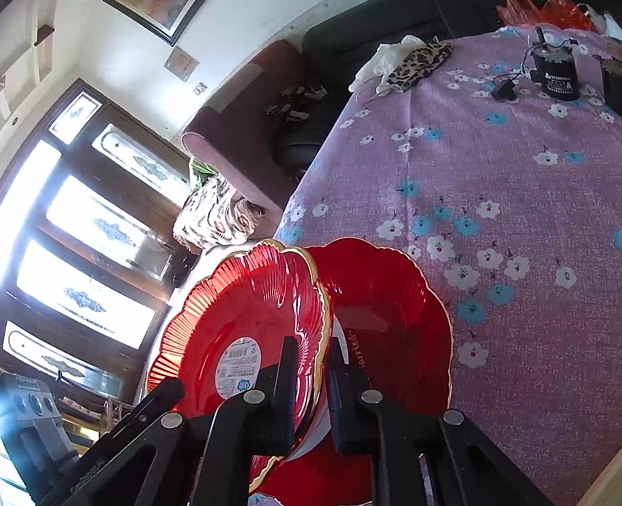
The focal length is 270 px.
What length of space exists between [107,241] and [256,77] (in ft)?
7.736

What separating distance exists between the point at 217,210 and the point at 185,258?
1265 millimetres

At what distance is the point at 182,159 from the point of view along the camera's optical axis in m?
2.917

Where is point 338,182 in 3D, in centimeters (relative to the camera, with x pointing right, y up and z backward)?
(3.5, 8.9, -32.7)

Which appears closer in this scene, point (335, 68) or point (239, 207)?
point (335, 68)

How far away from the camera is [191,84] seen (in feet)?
6.392

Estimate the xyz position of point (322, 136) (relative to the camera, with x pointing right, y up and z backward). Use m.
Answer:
(0.054, 0.549, -1.171)

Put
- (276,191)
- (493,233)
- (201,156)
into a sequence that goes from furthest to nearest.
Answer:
(276,191), (201,156), (493,233)

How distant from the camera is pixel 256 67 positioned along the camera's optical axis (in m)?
1.210

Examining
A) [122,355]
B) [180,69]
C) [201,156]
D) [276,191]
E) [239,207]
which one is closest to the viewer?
[201,156]

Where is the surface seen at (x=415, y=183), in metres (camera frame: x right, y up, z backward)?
(0.106, 0.072, -0.252)

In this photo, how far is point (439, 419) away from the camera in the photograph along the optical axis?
0.204 ft

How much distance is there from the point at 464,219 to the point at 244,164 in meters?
1.196

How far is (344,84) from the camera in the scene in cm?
126.7

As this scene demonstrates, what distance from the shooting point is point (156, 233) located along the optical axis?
106.75 inches

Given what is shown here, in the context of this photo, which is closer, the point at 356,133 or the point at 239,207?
the point at 356,133

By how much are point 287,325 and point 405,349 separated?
8.5cm

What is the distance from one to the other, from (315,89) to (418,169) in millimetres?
1314

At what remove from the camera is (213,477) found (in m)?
0.041

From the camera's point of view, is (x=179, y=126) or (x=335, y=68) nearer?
(x=335, y=68)

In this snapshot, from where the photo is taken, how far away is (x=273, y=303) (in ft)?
0.551

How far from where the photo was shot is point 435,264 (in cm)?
19.6

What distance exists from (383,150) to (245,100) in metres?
1.143
